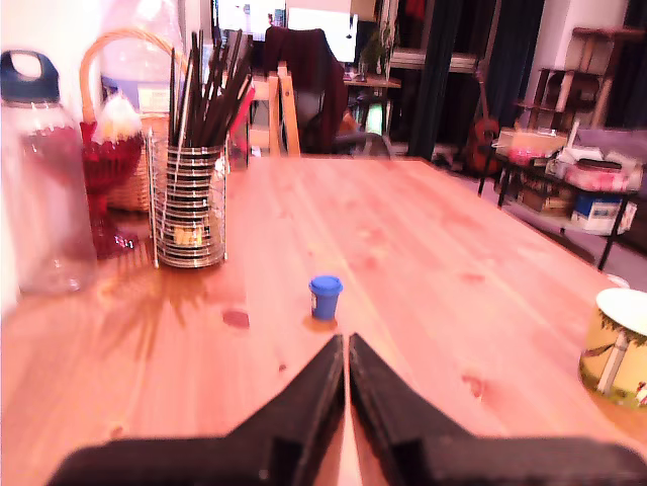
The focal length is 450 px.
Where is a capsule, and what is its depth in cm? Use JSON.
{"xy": [326, 296], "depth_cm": 47.1}
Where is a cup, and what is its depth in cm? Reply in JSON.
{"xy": [620, 347], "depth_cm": 39.0}
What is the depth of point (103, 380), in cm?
38.2
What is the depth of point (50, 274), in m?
0.487
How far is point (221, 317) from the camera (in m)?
0.479
